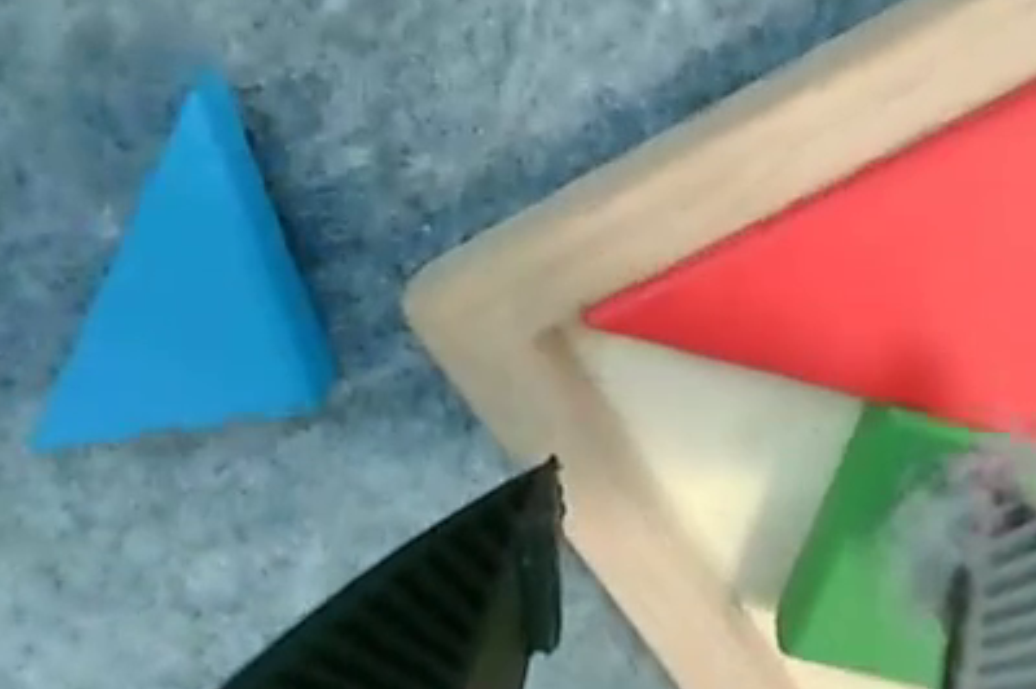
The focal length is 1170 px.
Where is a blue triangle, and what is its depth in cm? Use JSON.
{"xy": [200, 335], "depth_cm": 11.9}
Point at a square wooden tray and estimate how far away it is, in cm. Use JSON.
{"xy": [690, 560], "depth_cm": 13.7}
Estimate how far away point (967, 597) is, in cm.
10.1
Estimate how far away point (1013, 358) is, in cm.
11.6
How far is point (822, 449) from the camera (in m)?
0.132
